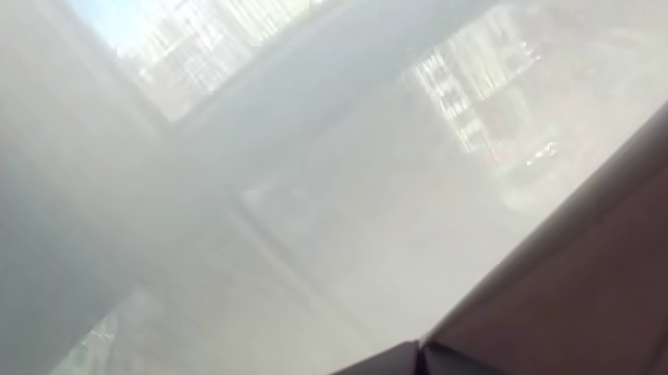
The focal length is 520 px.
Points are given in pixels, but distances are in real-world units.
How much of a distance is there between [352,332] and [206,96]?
0.18 m

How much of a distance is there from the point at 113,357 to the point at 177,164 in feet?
0.46

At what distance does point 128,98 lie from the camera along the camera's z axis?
0.27 meters

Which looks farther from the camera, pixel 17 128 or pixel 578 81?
pixel 578 81

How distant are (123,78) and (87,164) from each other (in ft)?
0.17

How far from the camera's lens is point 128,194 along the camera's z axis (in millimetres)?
282

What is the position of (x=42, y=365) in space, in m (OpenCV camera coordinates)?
(-0.206, 0.116, 0.302)

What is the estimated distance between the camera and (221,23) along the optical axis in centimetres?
26.6

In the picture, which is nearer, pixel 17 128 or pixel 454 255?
pixel 17 128

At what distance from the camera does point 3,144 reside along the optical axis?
255 mm

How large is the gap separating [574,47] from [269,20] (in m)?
0.19

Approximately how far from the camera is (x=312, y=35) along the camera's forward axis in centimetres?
27.8

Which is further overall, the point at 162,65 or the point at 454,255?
the point at 454,255

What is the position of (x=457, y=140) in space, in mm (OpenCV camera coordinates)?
(76, -30, 314)

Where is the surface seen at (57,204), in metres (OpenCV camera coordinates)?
(-0.163, 0.007, 0.274)

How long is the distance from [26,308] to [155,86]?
0.17 metres

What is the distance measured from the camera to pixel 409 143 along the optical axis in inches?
12.23

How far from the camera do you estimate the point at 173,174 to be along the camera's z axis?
285mm

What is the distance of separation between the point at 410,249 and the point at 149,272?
16.7 cm

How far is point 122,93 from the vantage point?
10.40 inches

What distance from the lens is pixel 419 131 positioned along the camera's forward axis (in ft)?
1.01
